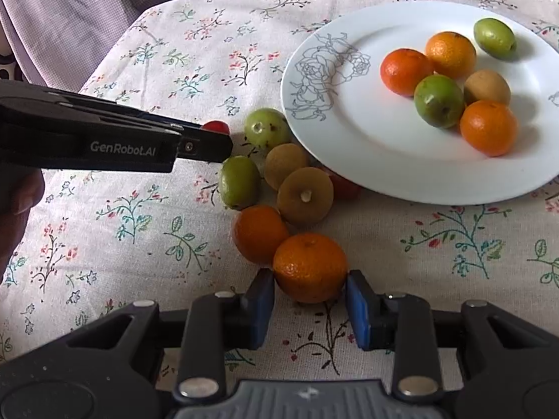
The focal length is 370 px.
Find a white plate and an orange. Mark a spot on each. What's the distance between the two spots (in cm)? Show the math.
White plate: pixel (363, 150), depth ≈ 20.5 cm
Orange: pixel (259, 232), depth ≈ 17.4 cm
Difference across the image ≈ 6.8 cm
Depth difference = 20.5 - 17.4 = 3.1 cm
Distance = sqrt(difference across the image^2 + depth difference^2) = sqrt(6.8^2 + 3.1^2) = 7.5 cm
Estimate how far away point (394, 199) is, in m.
0.19
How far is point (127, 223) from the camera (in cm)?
22.7
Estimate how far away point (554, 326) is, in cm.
13.7
